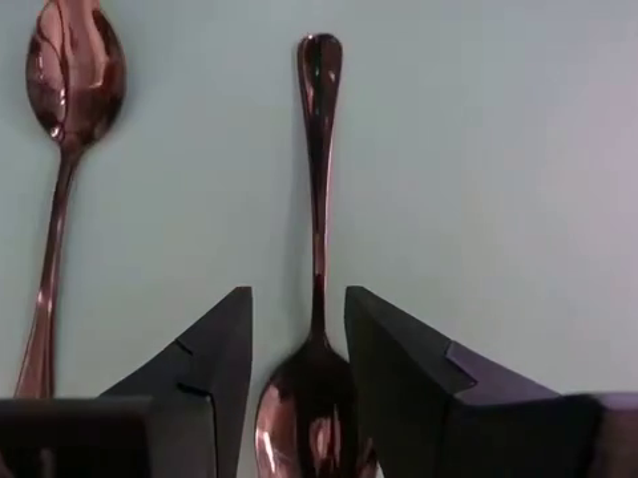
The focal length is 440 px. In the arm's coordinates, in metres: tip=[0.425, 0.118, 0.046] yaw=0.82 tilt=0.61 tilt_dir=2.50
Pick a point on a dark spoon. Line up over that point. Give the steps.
Dark spoon: pixel (313, 445)
Where the gripper would land: (308, 322)
Error right in the image ~ 0.001 m
Error up in the image ~ -0.039 m
Image right, in the arm's axes = (cos(yaw), sin(yaw)) = (cos(0.82), sin(0.82)) = (0.682, 0.731)
Image up, in the arm's axes = (-sin(yaw), cos(yaw)) = (-0.731, 0.682)
Move = error right * image right + error up * image up = 0.001 * (0.682, 0.731) + (-0.039) * (-0.731, 0.682) = (0.029, -0.026) m
Goal = tip + move = (0.425, 0.118) + (0.029, -0.026) = (0.454, 0.092) m
Length of the move = sqrt(0.029**2 + (-0.026)**2) = 0.039 m
Lined up before moving (within 0.02 m)? 0.039 >= 0.02, so no
